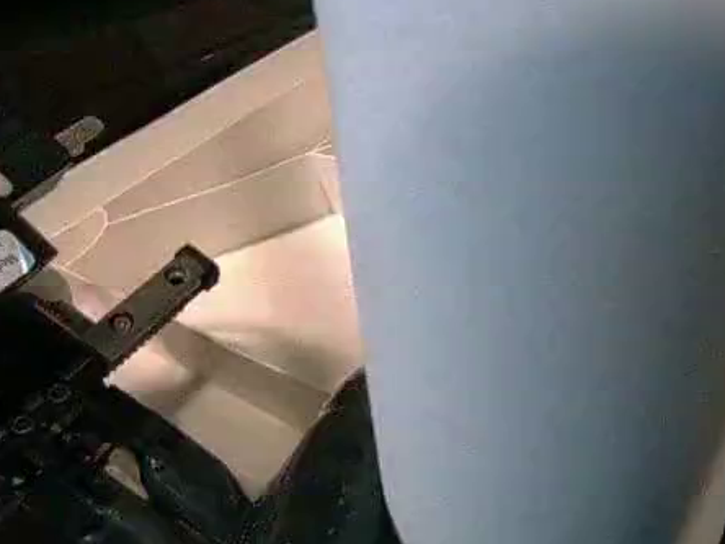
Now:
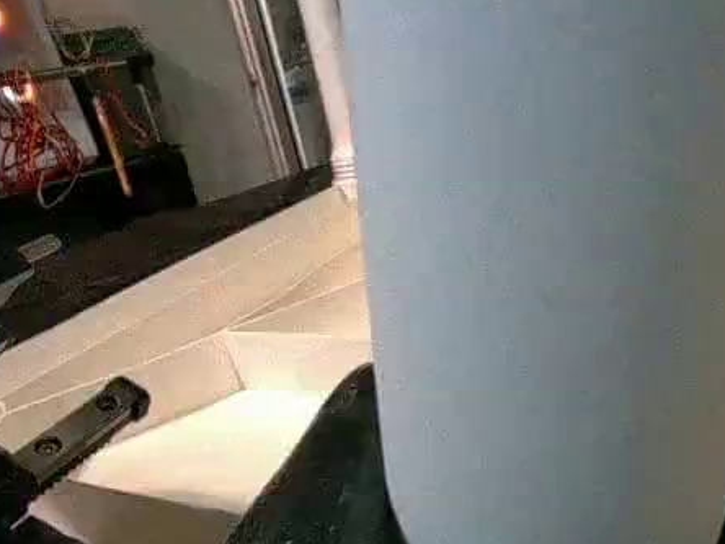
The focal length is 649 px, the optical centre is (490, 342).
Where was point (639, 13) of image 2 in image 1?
out of view
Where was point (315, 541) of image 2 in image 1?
on the gripper
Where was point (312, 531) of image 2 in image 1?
on the gripper
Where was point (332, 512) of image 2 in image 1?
on the gripper
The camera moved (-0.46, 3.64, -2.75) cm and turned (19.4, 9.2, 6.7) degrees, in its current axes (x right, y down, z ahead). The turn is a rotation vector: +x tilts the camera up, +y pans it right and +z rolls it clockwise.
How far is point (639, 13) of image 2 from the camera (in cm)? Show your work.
Same point in image 1: out of view, so can't triangulate
Depth by eye ≈ 4.0 cm
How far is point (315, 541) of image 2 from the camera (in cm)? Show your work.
Same point in image 1: it moves with the camera, so can't triangulate
Depth by eye ≈ 6.3 cm
